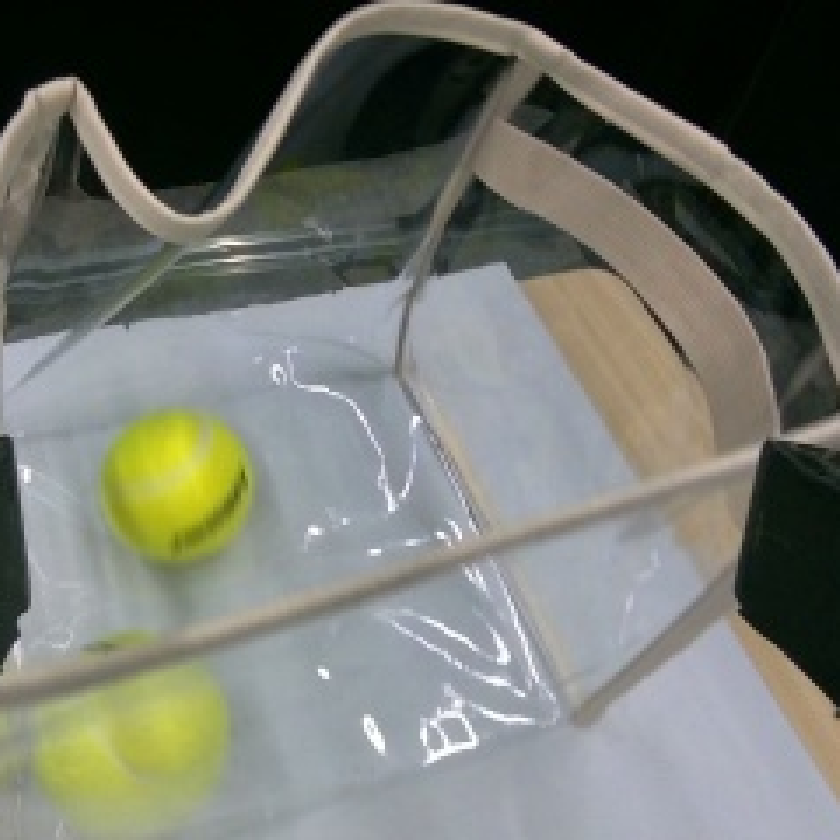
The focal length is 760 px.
Can the hand, opened 0.1 m, get around the fuzzy yellow-green tennis ball at column 176, row 467?
Yes
